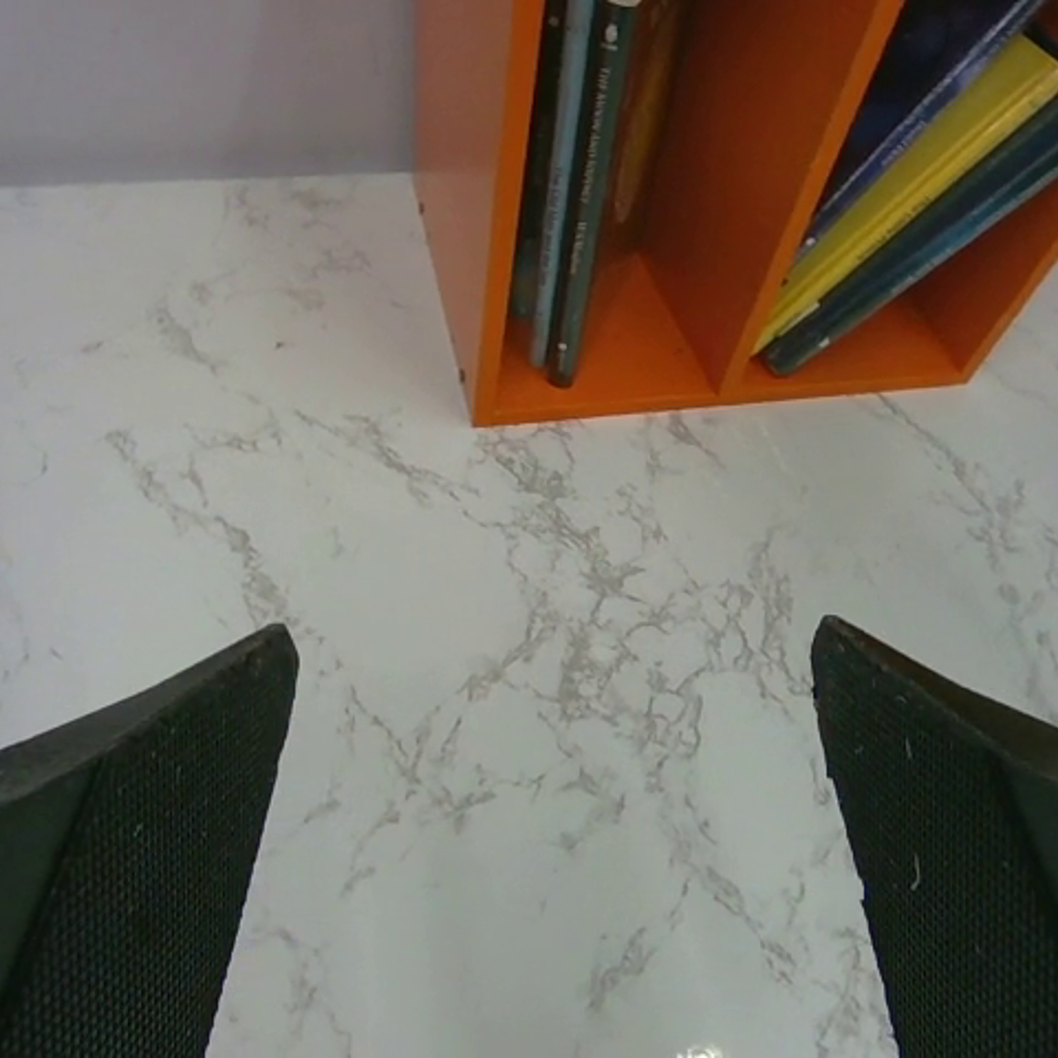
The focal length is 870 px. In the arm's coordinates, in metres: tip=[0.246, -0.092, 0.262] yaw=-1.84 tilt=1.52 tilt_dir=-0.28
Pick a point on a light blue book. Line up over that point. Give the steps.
Light blue book: pixel (563, 120)
Where the gripper would land: (475, 945)
Offset right in the picture ≈ 0.014 m
Offset up in the picture ≈ 0.308 m
Picture right, in the arm's axes = (cos(yaw), sin(yaw)) = (cos(-1.84), sin(-1.84)) = (-0.266, -0.964)
Picture up, in the arm's axes = (-sin(yaw), cos(yaw)) = (0.964, -0.266)
Move = offset right * picture right + offset up * picture up = 0.014 * (-0.266, -0.964) + 0.308 * (0.964, -0.266) = (0.293, -0.095) m
New position = tip + move = (0.246, -0.092) + (0.293, -0.095) = (0.539, -0.187) m
Length of the move = sqrt(0.293^2 + (-0.095)^2) = 0.308 m
Lined up already (within 0.02 m)? 0.308 >= 0.02, so no
